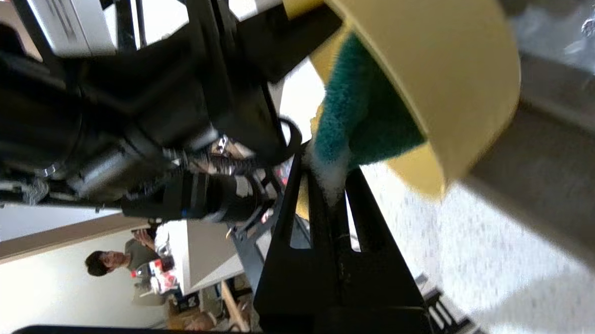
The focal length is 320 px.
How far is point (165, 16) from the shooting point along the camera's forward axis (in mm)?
887

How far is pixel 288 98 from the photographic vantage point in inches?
17.06

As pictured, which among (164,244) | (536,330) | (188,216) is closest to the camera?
(536,330)

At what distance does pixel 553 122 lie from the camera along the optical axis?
1.125 ft

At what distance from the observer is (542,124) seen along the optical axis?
1.121 ft

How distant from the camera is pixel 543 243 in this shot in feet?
0.664

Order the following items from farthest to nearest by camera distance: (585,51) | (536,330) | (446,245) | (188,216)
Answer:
(188,216) > (585,51) > (446,245) > (536,330)

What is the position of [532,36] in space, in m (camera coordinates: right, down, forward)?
(0.258, -0.144, 0.354)

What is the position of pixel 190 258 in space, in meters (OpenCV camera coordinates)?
(-0.520, 0.447, 1.567)

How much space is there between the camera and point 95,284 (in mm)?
3453

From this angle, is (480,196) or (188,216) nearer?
(480,196)

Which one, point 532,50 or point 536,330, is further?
point 532,50

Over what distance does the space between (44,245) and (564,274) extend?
394.5 cm

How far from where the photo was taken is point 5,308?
3.021 m

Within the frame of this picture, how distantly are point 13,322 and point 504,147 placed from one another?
437.9 cm

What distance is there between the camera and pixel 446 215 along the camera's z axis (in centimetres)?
25.9

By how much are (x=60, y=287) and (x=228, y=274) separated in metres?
2.622

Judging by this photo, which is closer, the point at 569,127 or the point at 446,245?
the point at 446,245

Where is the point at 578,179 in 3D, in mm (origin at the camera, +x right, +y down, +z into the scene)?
(228, 10, 263)

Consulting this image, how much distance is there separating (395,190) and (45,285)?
4.020 m

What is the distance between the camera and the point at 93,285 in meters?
3.437

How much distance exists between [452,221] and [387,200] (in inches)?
2.70

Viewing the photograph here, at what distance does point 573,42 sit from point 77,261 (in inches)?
158.17
